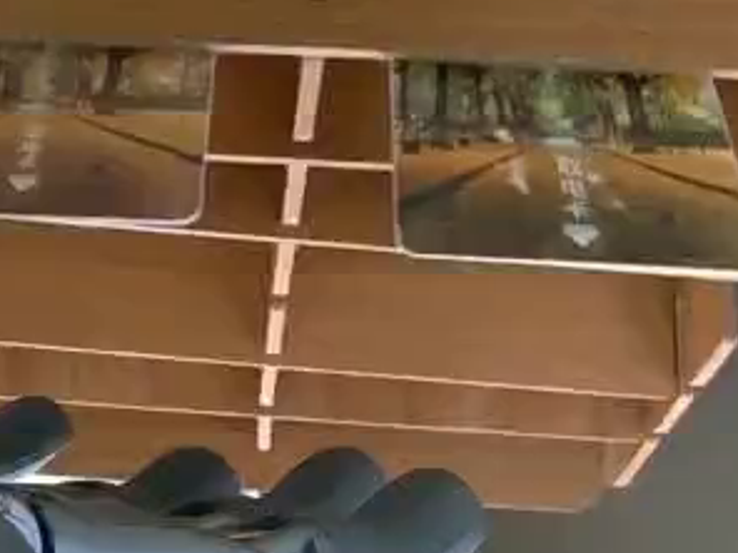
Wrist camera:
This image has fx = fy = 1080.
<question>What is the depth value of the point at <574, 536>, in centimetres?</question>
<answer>37.9</answer>
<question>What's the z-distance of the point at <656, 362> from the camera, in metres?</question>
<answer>0.274</answer>
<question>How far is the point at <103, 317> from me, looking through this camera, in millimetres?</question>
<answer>258</answer>
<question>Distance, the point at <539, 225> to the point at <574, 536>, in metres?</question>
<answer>0.236</answer>
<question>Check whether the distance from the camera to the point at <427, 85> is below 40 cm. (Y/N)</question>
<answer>Y</answer>
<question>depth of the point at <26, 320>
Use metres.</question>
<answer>0.255</answer>
